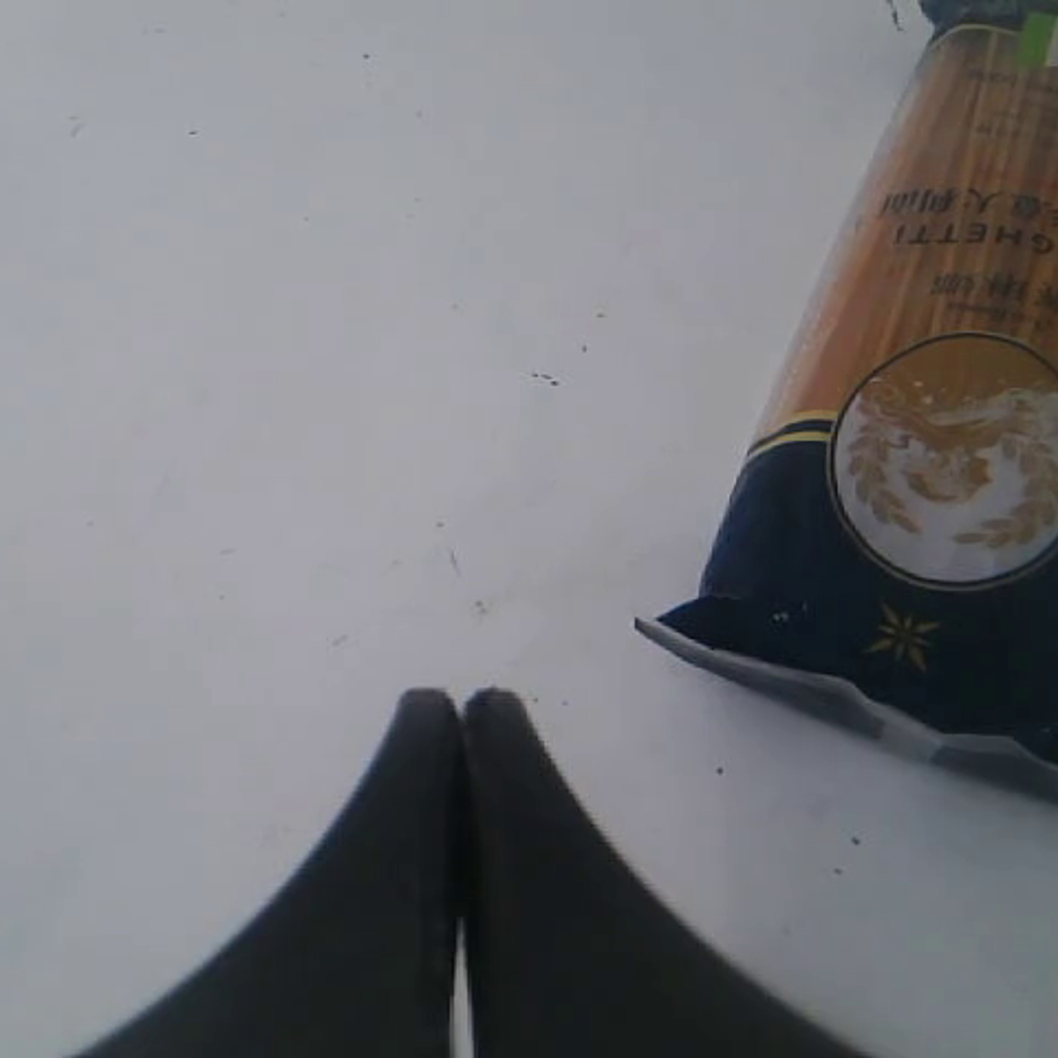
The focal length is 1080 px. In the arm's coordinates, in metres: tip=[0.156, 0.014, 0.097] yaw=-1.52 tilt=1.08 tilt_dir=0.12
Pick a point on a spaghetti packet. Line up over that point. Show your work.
Spaghetti packet: pixel (968, 422)
Where the gripper would land: (529, 1040)
Offset right in the picture ≈ 0.107 m
Offset up in the picture ≈ 0.120 m
Picture right, in the arm's axes = (cos(yaw), sin(yaw)) = (cos(-1.52), sin(-1.52)) = (0.051, -0.999)
Picture up, in the arm's axes = (-sin(yaw), cos(yaw)) = (0.999, 0.051)
Move = offset right × picture right + offset up × picture up = 0.107 × (0.051, -0.999) + 0.120 × (0.999, 0.051) = (0.125, -0.101) m
New position = tip + move = (0.156, 0.014) + (0.125, -0.101) = (0.281, -0.087) m
Distance to move = √(0.125² + (-0.101)²) = 0.161 m
Lined up to begin with (within 0.02 m)? 0.161 ≥ 0.02, so no
